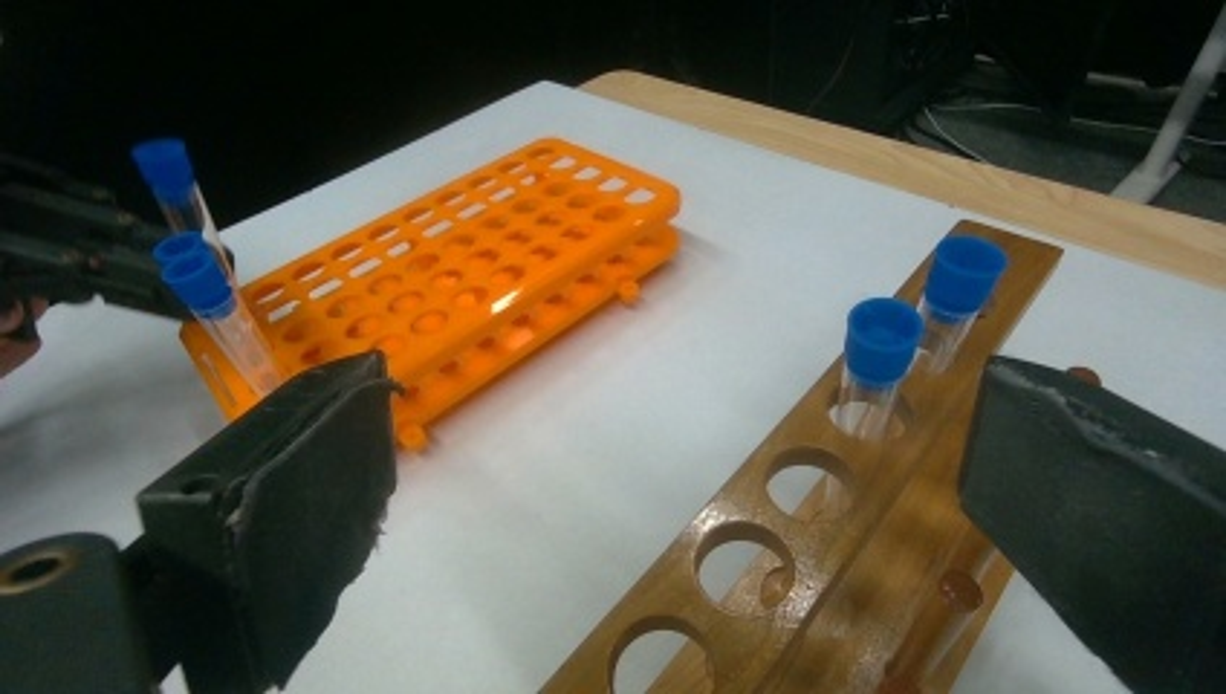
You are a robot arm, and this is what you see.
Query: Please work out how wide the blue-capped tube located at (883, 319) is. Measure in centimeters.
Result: 1.3 cm.
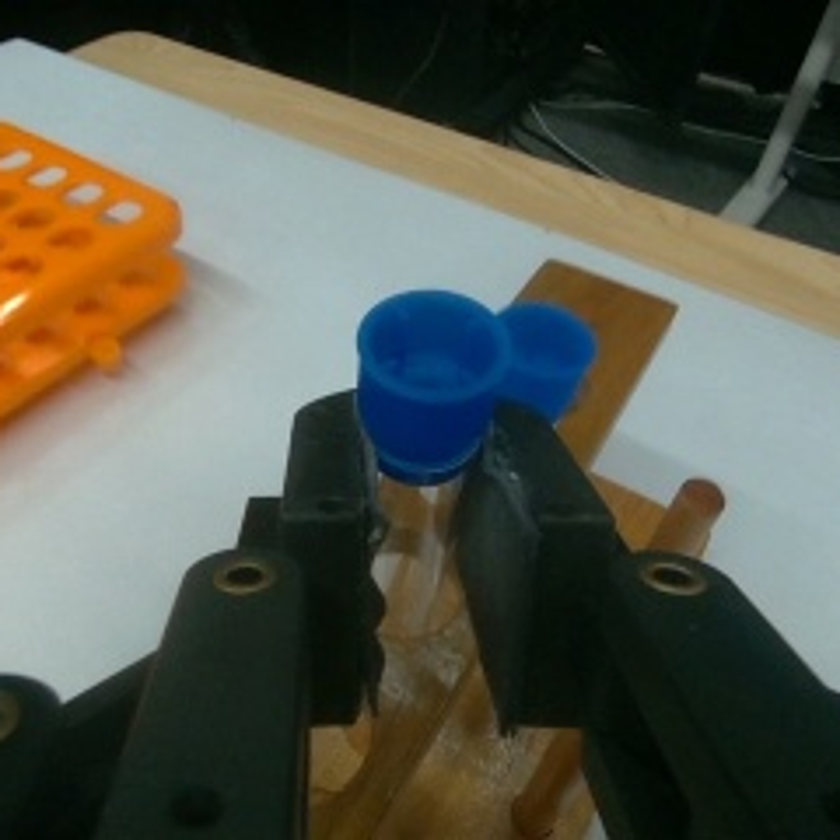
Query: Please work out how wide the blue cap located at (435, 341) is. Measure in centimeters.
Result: 1.3 cm.
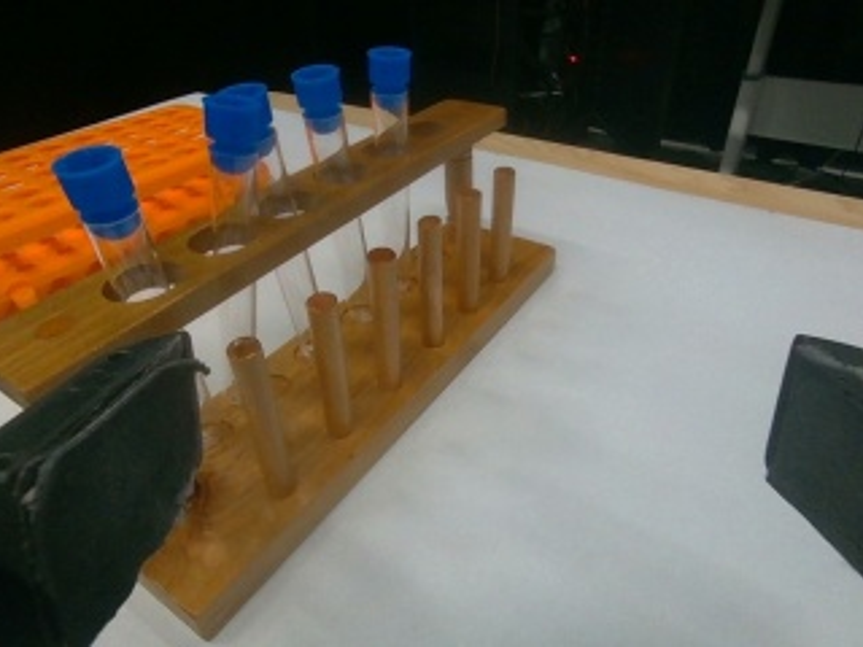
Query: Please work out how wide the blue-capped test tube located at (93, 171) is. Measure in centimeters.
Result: 1.3 cm.
